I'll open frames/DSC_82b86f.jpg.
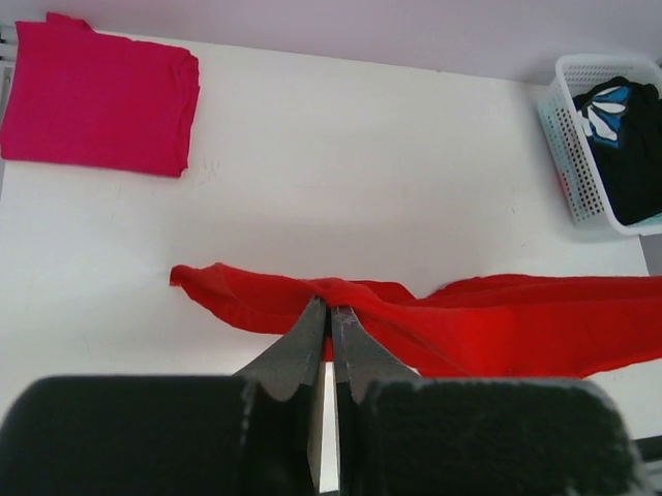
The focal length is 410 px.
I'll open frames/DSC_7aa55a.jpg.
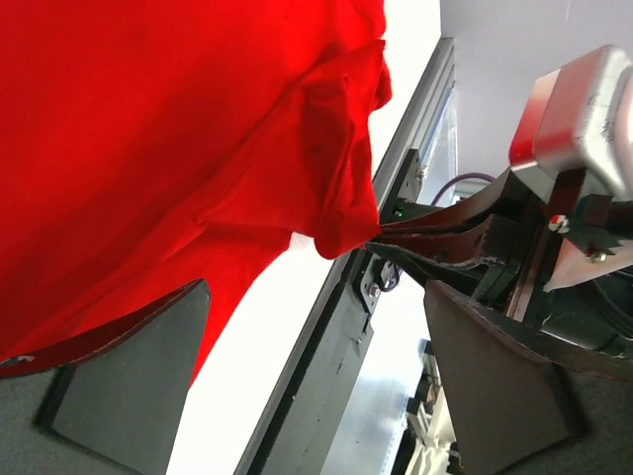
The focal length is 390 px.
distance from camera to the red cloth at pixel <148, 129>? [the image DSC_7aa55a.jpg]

Looks like 15.2 cm.

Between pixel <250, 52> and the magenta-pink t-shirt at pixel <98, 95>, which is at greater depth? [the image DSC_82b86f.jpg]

Pixel <250, 52> lies farther out.

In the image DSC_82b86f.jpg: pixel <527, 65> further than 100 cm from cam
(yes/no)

No

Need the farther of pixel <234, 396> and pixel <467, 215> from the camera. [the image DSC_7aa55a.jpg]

Pixel <234, 396>, I'd say.

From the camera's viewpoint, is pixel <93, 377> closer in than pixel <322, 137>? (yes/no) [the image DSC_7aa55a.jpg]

Yes

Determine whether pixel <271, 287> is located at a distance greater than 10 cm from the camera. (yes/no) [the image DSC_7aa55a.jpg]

Yes

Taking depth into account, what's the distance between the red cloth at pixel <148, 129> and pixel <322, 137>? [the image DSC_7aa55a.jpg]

roughly 11.3 cm

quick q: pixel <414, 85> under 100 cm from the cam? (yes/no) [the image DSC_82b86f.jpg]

Yes

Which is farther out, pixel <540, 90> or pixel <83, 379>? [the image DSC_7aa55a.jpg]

Pixel <540, 90> sits farther back.

